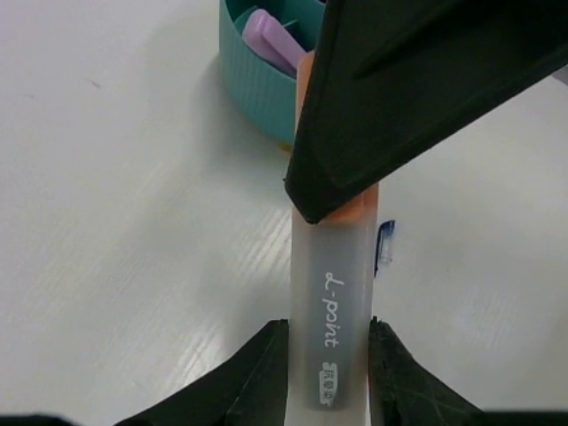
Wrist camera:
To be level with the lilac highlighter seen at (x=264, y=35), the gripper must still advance 22 cm.
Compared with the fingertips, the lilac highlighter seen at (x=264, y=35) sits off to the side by 4 cm to the left.
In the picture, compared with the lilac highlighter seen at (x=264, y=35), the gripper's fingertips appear lower.
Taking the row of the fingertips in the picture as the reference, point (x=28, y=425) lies below it.
